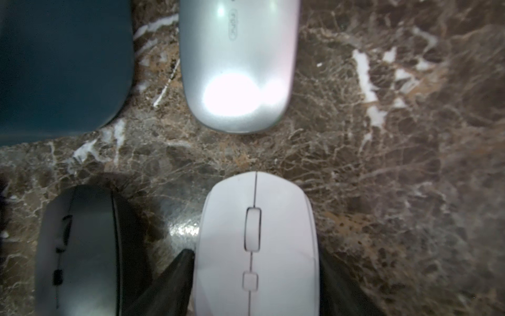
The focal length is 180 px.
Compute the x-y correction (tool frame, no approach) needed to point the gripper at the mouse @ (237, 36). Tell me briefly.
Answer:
Jog 0.7 cm left and 9.8 cm up.
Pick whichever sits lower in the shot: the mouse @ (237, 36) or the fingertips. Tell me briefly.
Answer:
In the shot, the fingertips appear lower than the mouse @ (237, 36).
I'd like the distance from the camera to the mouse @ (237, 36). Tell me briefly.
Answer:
Maybe 7.8 cm.
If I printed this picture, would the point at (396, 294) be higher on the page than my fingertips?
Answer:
No.
